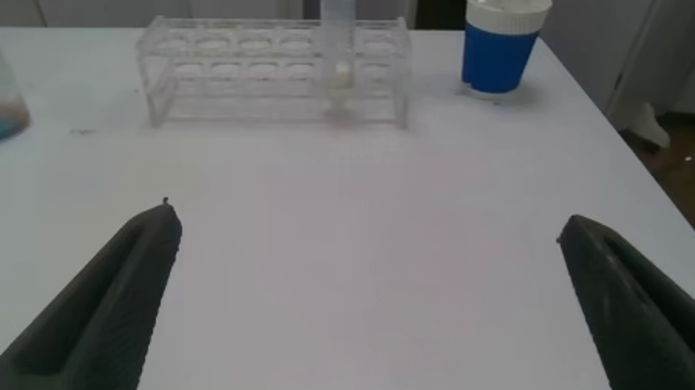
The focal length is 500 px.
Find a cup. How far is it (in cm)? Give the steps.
Position in the image: (505, 6)
Edges: (465, 39), (533, 43)
Size in the image = √((533 − 465)² + (43 − 39)²) = 68 px
Actual size ≈ 6.3 cm
Depth = focal length × actual size ÷ size in the image = 500 × 6.3 ÷ 68 = 46.3 cm
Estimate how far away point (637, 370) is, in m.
0.09
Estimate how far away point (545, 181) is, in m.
0.41
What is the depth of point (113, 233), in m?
0.36
